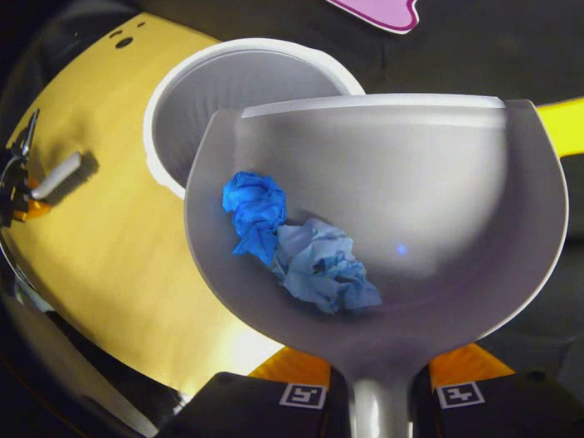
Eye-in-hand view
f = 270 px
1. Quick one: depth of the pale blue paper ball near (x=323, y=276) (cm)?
About 14.3 cm
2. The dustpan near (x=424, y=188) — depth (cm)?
About 13.9 cm
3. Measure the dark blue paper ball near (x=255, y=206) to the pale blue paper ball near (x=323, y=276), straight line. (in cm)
About 6.1 cm
